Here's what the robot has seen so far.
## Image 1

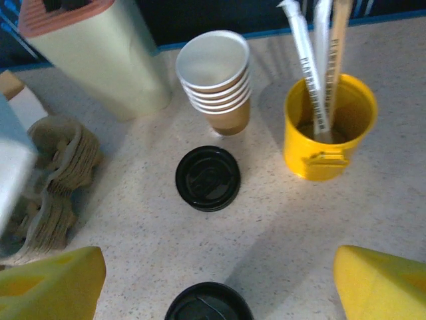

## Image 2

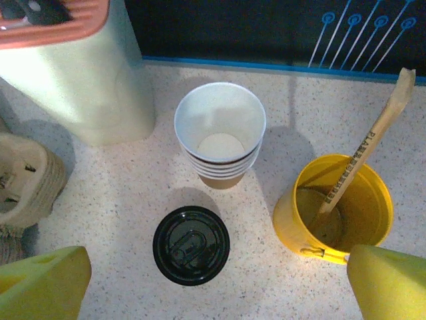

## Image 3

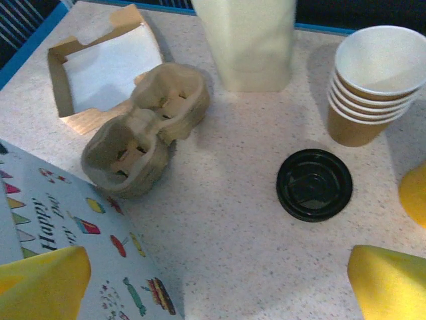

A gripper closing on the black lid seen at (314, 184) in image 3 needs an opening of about 9 centimetres.
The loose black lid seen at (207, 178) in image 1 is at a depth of 37 centimetres.
